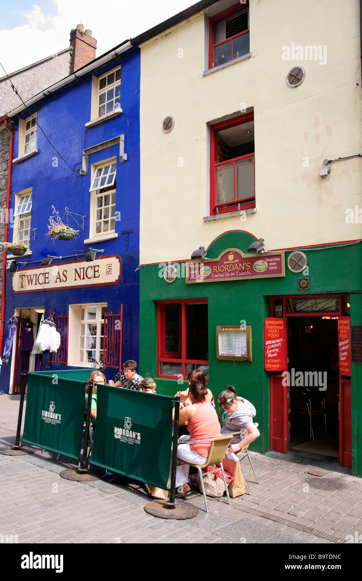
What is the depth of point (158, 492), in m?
5.414
